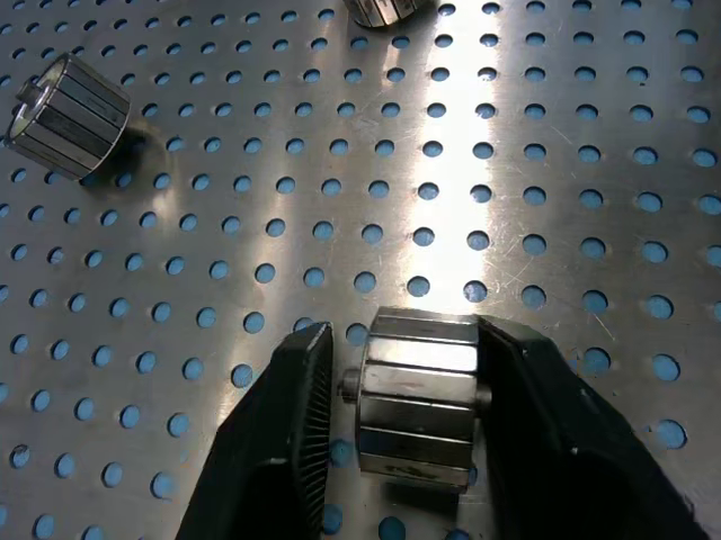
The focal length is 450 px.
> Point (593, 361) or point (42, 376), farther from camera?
Point (42, 376)
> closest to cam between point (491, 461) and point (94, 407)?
Point (491, 461)
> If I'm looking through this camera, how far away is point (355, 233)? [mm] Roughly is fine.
128 mm
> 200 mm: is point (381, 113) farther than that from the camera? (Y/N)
N
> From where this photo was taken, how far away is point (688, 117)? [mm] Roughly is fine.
125 mm
